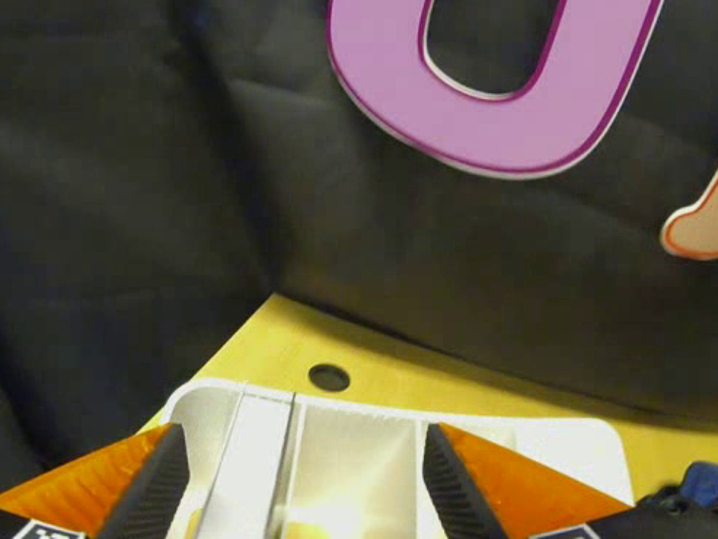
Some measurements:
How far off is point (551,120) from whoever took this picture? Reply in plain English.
I'd say 33.0cm.
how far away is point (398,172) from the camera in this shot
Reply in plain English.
The camera is 45.3cm from point (398,172).
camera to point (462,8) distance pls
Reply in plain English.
Roughly 33.2cm.
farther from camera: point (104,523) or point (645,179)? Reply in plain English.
That's point (645,179).
